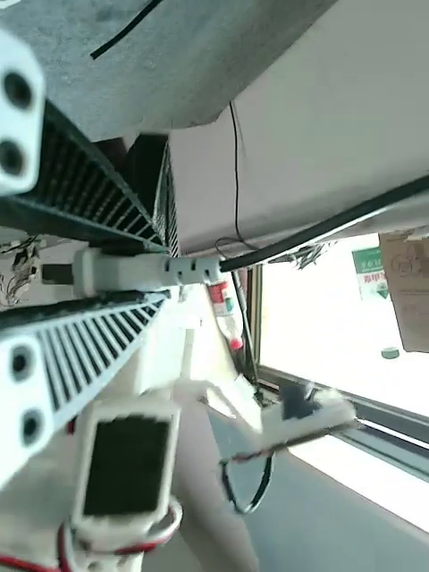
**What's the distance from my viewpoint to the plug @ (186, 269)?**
Relative to the camera, the plug @ (186, 269) sits at a depth of 12.7 centimetres.

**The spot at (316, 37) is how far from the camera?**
The photo places the spot at (316, 37) at a depth of 51.2 centimetres.

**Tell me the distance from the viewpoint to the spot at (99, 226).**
The spot at (99, 226) is at a depth of 10.0 centimetres.

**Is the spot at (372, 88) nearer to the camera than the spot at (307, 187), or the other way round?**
Of the spot at (307, 187) and the spot at (372, 88), the one in front from the camera's view is the spot at (372, 88).

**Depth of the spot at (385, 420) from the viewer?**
The z-distance from the camera to the spot at (385, 420) is 98.9 centimetres.

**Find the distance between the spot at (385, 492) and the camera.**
Along the camera's viewing axis, the spot at (385, 492) is 87.9 centimetres out.

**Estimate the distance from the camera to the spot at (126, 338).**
The spot at (126, 338) appears at a camera distance of 10.6 centimetres.

